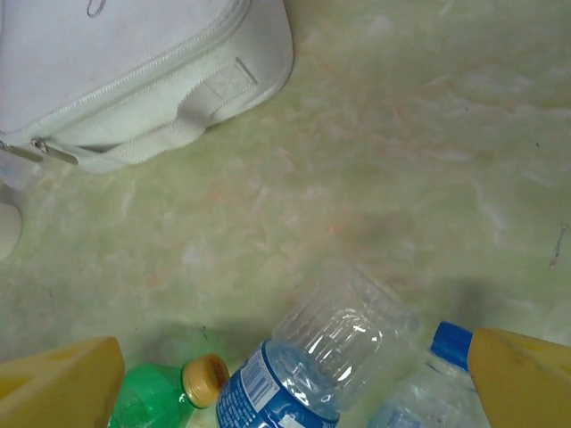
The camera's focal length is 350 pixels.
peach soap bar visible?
no

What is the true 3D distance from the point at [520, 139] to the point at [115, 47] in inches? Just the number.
11.5

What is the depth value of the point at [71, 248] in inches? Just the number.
13.9

